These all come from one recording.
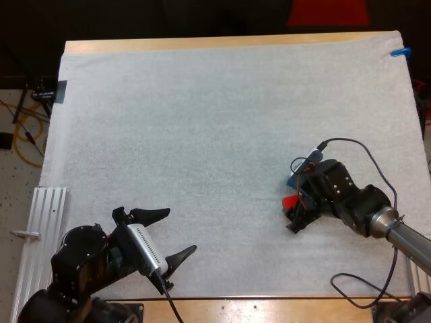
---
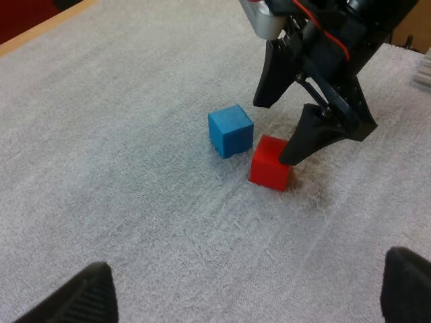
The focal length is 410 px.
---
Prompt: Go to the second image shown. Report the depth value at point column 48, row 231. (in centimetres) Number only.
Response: 40.5

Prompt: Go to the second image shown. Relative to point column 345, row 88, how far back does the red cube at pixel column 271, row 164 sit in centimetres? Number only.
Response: 8.0

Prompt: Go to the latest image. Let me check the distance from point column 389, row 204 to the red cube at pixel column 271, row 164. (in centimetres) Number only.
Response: 12.7

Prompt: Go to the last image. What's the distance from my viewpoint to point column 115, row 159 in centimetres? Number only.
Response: 46.5

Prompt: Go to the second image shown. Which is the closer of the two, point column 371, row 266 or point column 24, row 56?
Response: point column 371, row 266

